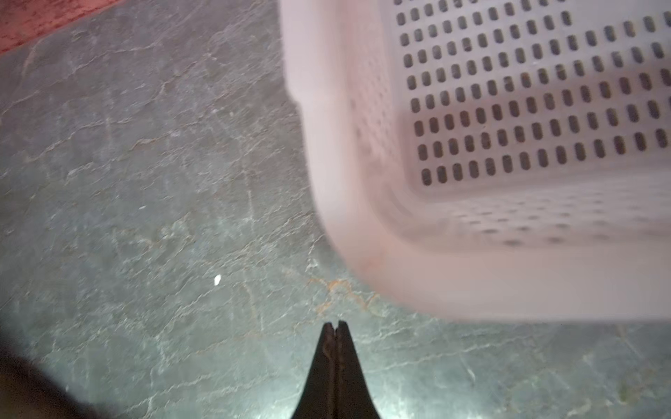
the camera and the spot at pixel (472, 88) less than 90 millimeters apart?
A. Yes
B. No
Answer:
B
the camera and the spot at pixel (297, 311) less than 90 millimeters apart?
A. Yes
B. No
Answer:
B
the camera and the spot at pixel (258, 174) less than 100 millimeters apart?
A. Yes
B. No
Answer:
B
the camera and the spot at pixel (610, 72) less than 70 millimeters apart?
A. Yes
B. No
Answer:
B
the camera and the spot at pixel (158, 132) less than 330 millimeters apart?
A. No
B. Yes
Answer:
B
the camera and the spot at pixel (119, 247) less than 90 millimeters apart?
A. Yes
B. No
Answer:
B
